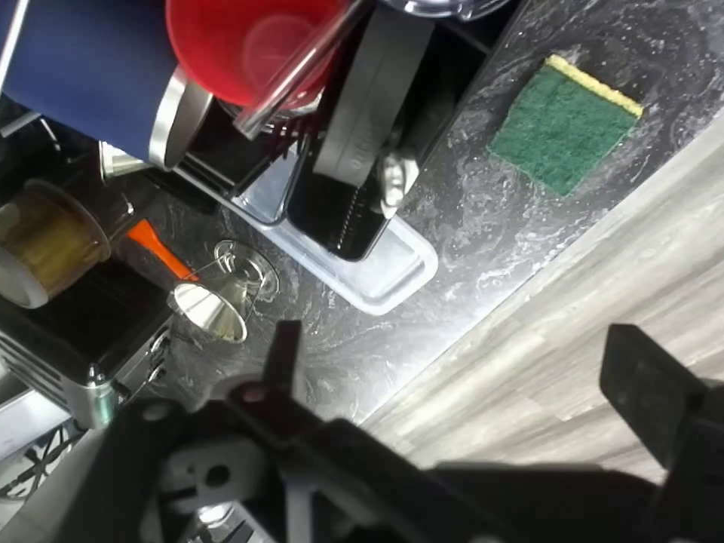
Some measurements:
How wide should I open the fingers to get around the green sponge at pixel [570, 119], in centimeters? 7.2
